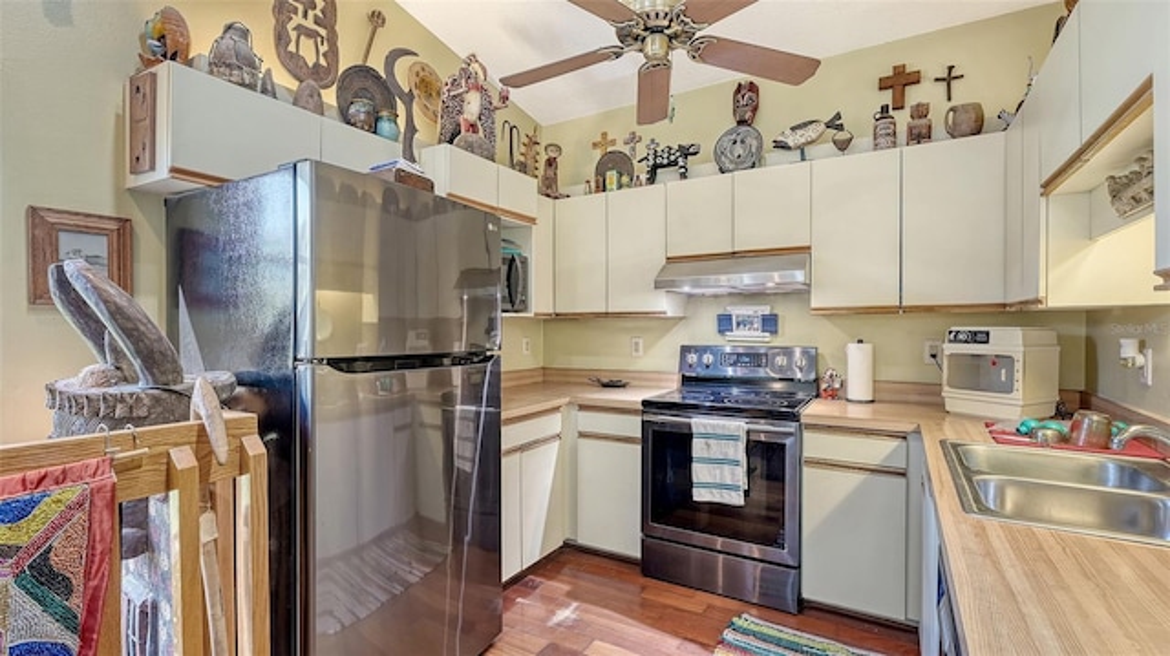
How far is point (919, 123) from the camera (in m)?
2.499
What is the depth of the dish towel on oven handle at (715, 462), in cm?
241.2
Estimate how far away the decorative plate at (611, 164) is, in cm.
332.8
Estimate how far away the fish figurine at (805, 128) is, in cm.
273.4
